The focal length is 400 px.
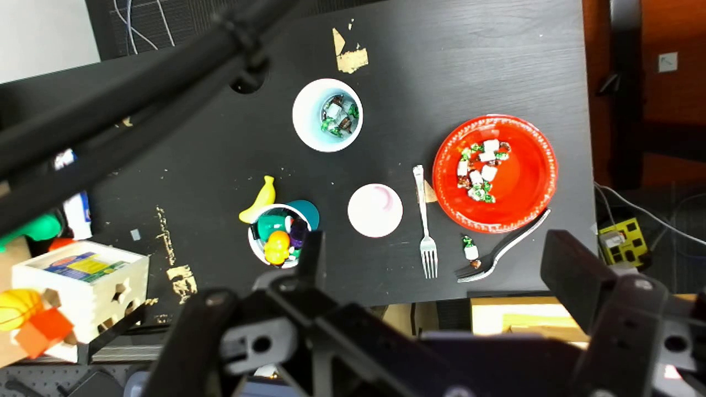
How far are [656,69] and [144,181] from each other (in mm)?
1446

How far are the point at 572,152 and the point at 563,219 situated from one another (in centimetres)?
10.8

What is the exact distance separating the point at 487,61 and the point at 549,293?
1.295 feet

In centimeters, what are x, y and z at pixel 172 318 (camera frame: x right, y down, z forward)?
(-35.9, 23.5, 79.5)

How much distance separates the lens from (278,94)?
0.67 meters

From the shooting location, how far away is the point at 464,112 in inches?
25.05

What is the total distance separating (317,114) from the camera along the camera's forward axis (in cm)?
63.3

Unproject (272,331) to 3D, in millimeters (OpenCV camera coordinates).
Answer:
(-23, 36, 111)

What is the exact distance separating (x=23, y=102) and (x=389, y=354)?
3.038 ft

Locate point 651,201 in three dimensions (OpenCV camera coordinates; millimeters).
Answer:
(955, 7, 1314)

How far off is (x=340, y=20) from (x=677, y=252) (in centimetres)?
135.6

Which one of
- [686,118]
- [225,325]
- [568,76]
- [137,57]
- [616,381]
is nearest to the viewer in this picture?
[616,381]

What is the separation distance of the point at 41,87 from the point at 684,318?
93.2 centimetres

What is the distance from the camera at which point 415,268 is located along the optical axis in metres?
0.70

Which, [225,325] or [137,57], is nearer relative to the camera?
[225,325]

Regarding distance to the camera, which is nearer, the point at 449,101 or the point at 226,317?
the point at 226,317

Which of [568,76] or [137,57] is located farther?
[137,57]

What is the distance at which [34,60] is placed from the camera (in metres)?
1.16

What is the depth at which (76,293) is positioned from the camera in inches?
25.30

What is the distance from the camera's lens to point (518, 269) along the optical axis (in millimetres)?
680

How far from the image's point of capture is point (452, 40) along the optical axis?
0.62 meters

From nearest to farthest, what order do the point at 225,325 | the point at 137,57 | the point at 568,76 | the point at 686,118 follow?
the point at 225,325 → the point at 568,76 → the point at 137,57 → the point at 686,118

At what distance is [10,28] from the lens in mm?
1101
